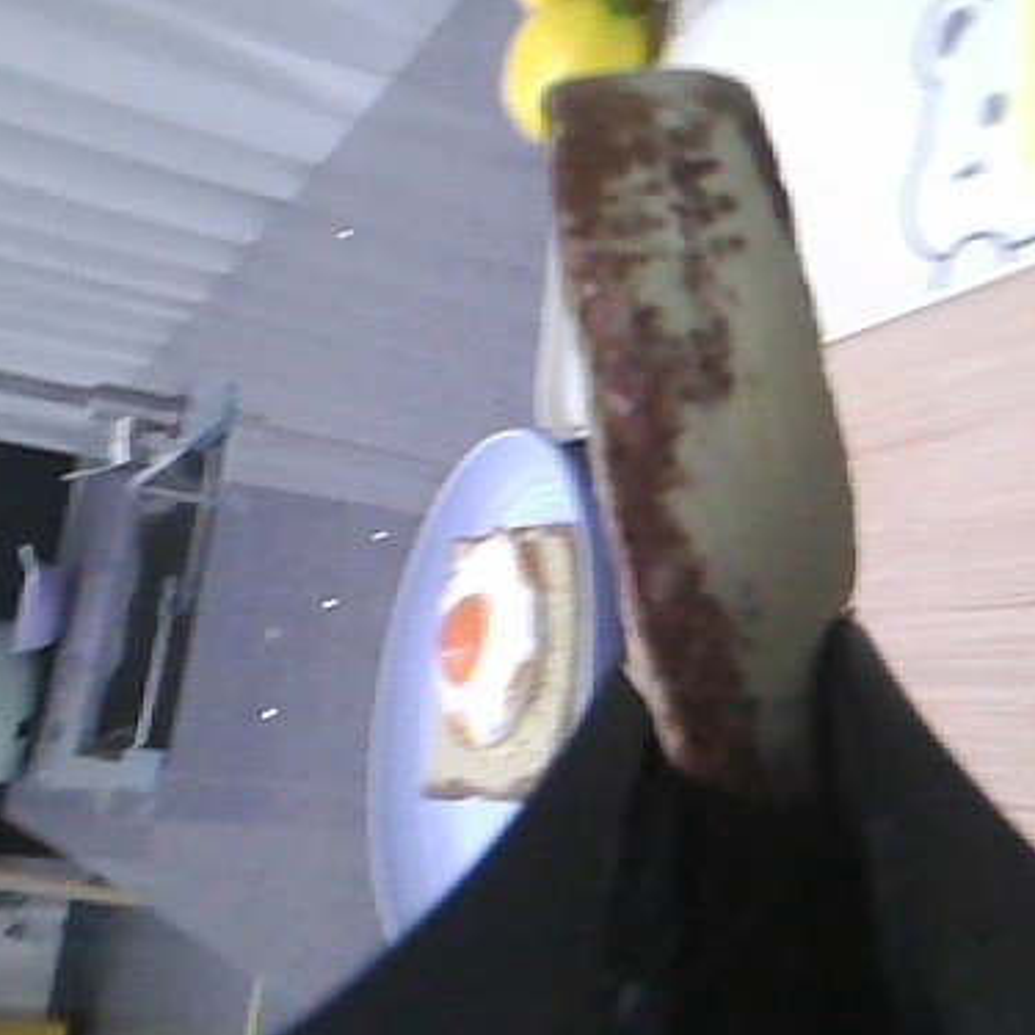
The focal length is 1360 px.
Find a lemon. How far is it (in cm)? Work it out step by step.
Pixel: (583, 34)
Edge pixels: (504, 101), (637, 2)
Apparent span = √((637 − 504)² + (101 − 2)²) = 166 px
Physical span ≈ 7.4 cm
Depth = focal length × physical span / apparent span = 1360 × 7.4 / 166 = 60.6 cm
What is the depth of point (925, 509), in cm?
35.6
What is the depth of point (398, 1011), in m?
0.064
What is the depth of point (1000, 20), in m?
0.401
